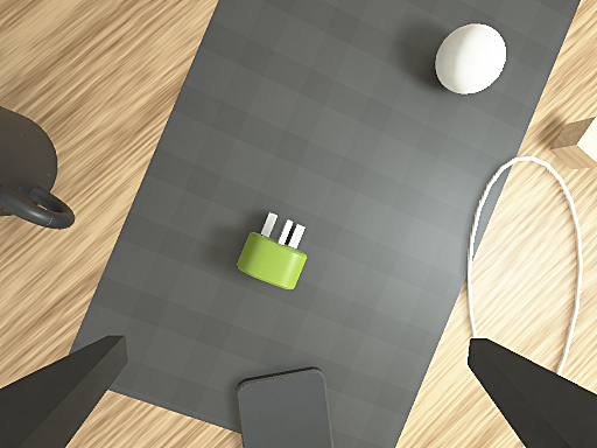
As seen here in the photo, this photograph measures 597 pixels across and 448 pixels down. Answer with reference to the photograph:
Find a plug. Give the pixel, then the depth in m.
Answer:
(273, 256), 0.258 m

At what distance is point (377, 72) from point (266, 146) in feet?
0.336

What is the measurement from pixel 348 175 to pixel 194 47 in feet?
0.478

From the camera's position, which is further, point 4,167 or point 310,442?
point 310,442

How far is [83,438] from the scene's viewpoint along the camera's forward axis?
280 mm

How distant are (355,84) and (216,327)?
211mm

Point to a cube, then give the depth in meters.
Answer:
[577, 144], 0.293 meters

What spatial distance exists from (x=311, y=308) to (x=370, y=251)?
63 millimetres

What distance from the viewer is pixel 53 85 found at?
26.7cm

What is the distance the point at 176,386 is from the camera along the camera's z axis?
28.7cm

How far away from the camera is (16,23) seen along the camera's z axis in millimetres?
262

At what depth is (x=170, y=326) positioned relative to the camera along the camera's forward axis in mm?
284

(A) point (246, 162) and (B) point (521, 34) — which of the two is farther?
(B) point (521, 34)

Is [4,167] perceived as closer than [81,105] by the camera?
Yes

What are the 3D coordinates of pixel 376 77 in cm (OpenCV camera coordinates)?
(5.9, -11.2, 29.6)

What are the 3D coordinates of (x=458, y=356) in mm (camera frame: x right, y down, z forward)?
(131, 109, 317)

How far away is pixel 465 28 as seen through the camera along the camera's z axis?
26.6 cm

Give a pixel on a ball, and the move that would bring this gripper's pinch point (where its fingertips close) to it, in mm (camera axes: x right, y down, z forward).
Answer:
(470, 58), offset (116, -151, 137)

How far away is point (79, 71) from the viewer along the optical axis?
0.882ft

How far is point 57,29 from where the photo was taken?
0.266 metres
